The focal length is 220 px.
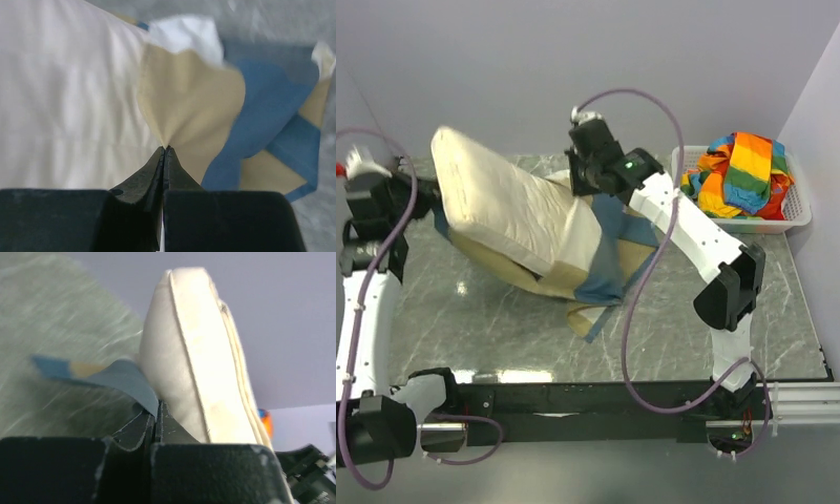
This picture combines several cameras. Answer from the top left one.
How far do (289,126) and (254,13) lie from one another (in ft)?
0.666

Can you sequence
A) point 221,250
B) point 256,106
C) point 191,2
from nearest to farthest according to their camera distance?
point 221,250
point 256,106
point 191,2

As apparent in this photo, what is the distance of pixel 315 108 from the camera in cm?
34.6

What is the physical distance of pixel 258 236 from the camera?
0.096 ft

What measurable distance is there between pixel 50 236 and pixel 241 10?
432mm

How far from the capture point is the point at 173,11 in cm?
39.7

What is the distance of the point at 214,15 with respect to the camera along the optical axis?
38.3cm

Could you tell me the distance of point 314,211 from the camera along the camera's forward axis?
357 mm

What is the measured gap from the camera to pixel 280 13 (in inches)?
14.29

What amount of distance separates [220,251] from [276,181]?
371 millimetres

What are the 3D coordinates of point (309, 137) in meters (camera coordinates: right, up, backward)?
(0.231, -0.018, -0.348)

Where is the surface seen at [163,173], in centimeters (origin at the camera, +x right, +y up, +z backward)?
(-0.2, -2.2, -9.9)

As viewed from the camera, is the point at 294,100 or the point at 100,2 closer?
the point at 294,100

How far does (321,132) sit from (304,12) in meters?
0.203

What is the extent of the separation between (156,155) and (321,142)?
34.9 cm

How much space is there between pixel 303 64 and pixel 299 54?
0.021 meters

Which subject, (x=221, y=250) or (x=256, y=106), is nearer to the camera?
(x=221, y=250)

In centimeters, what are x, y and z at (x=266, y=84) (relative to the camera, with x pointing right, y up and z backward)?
(14.8, 6.2, -32.2)

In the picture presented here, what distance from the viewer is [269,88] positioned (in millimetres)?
321

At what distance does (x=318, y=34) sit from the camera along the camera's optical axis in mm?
352

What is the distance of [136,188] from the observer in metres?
0.080

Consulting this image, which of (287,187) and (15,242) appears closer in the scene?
(15,242)

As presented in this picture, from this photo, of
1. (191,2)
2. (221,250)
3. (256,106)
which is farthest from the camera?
(191,2)
